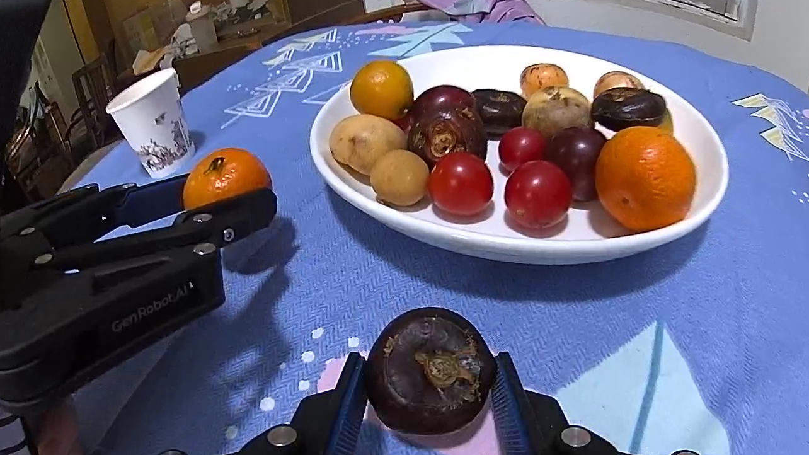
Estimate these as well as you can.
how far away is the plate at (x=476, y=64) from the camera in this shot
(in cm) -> 29.8 cm
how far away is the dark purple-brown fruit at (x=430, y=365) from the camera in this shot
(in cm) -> 11.2 cm
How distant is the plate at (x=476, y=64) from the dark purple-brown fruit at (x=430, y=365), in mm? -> 276 mm
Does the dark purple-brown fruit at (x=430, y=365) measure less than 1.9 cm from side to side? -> no
